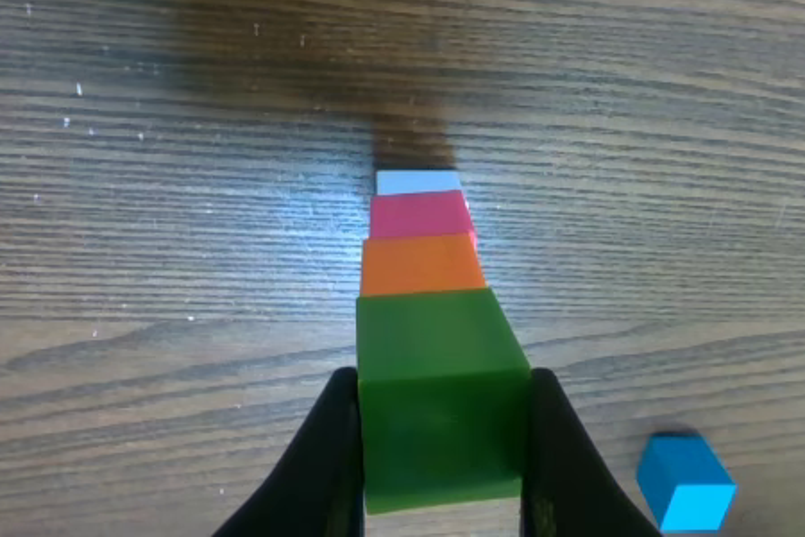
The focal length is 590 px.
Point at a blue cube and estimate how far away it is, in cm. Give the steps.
Position in the image: (684, 480)
Edge pixels: (639, 482), (734, 482)
Size in pixels = 734 - 639 = 95 px
Actual size: about 3.7 cm
Distance from the camera = focal length * actual size / size in pixels = 590 * 3.7 / 95 = 23.0 cm
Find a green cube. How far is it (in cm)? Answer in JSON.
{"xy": [440, 385], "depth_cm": 8.5}
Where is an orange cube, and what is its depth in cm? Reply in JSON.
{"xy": [423, 265], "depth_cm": 11.8}
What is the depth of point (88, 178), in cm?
17.8
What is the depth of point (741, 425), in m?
0.25
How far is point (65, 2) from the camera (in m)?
0.16
